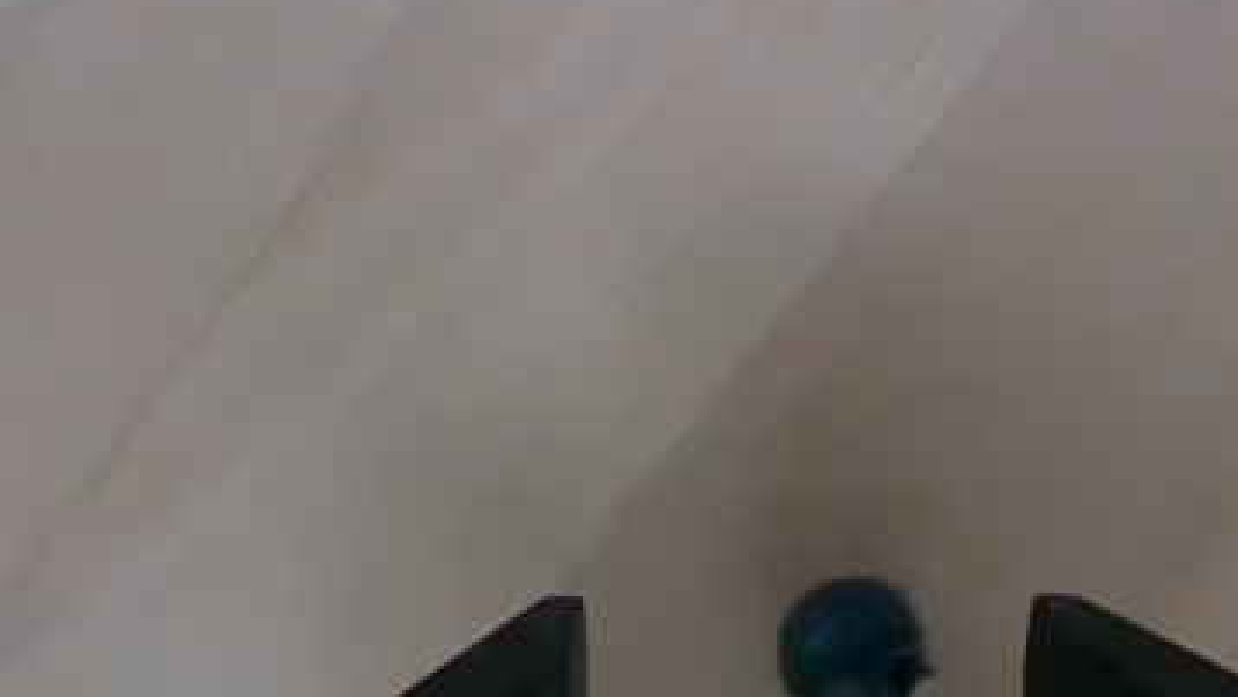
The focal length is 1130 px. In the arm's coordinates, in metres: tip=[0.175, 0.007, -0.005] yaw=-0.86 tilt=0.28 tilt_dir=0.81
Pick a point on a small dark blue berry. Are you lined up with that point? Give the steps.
Small dark blue berry: pixel (854, 643)
Spot straight below the gripper: (775, 628)
Gap right in the image: about 0.008 m
Gap up in the image: about -0.002 m
Image right, in the arm's axes = (cos(yaw), sin(yaw)) = (cos(-0.86), sin(-0.86)) = (0.652, -0.758)
Image up, in the arm's axes = (-sin(yaw), cos(yaw)) = (0.758, 0.652)
Move = gap right * image right + gap up * image up = 0.008 * (0.652, -0.758) + (-0.002) * (0.758, 0.652) = (0.004, -0.007) m
Target = tip + move = (0.175, 0.007) + (0.004, -0.007) = (0.179, 0.000) m
Distance to move = sqrt(0.004^2 + (-0.007)^2) = 0.008 m
Lined up (within 0.02 m)? 0.008 < 0.02, so yes
